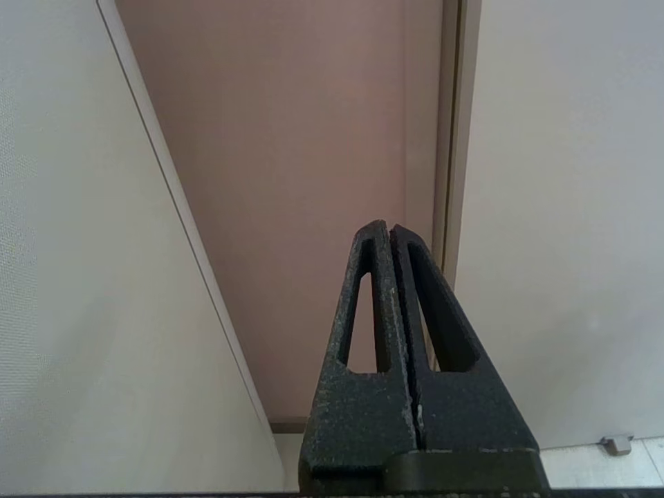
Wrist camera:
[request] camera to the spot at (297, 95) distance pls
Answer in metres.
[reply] Its depth is about 0.586m.
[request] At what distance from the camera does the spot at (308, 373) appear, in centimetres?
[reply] It's roughly 90.4cm from the lens.
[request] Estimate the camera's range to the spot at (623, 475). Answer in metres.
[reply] Estimated at 0.767m.
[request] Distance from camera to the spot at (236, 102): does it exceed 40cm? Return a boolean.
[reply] True
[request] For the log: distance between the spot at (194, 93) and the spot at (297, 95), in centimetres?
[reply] Roughly 13.4cm.
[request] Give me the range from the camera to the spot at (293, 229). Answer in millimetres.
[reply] I'd say 704mm.
